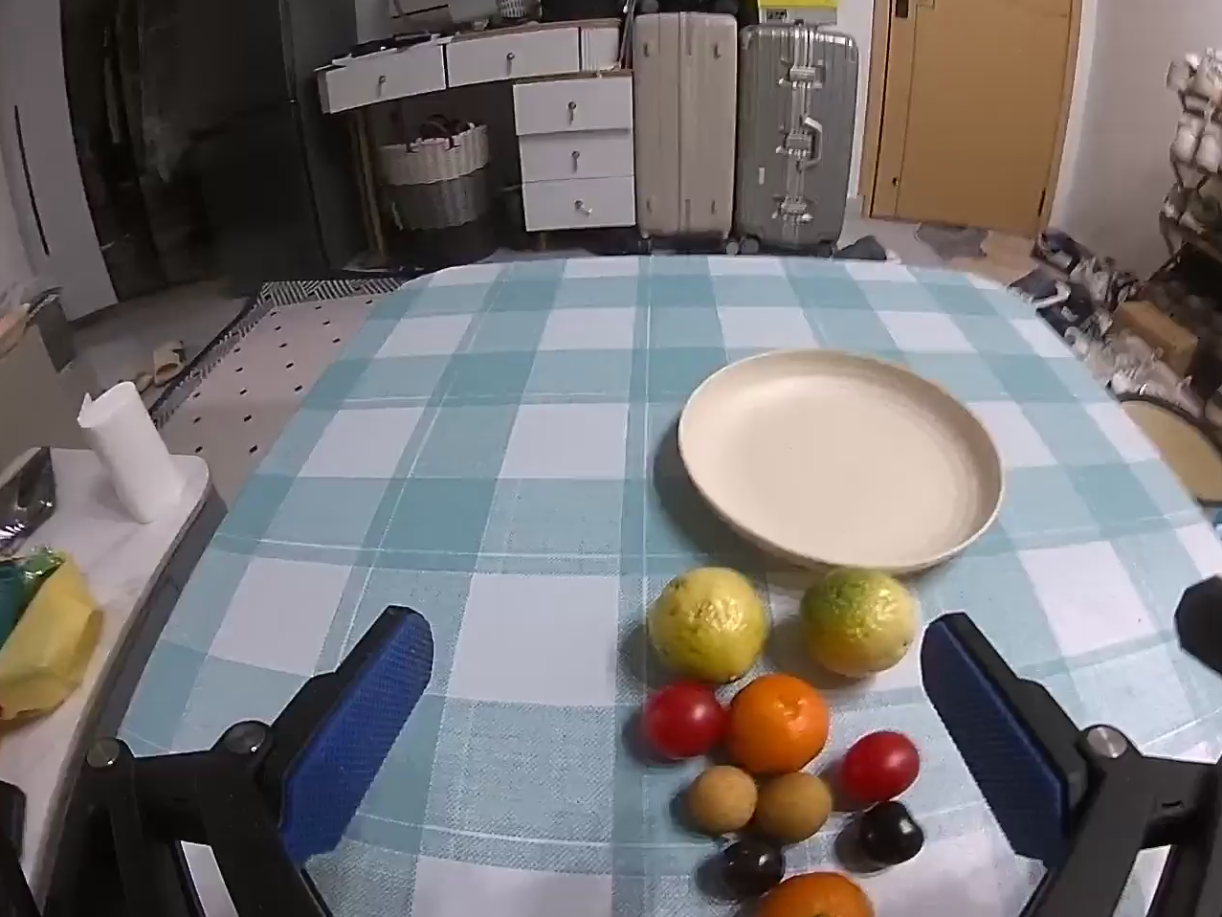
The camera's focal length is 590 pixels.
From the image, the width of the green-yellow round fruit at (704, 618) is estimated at 1.8 inches.
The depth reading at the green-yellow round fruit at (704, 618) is 8.7 inches.
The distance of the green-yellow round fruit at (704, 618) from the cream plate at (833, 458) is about 6.7 inches.
